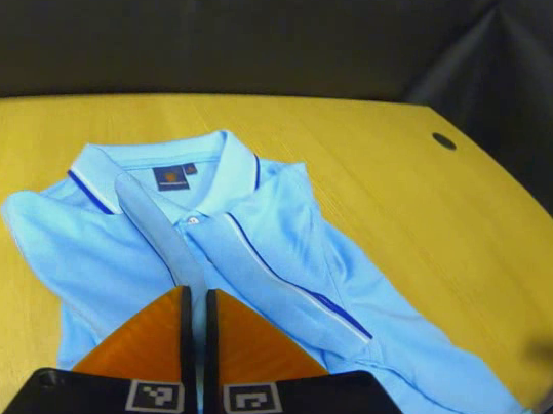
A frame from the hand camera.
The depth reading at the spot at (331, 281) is 22.3 cm.
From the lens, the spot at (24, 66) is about 24.8 cm away.
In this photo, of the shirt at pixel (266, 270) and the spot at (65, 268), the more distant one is the shirt at pixel (266, 270).
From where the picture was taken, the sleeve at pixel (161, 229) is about 18.2 cm away.
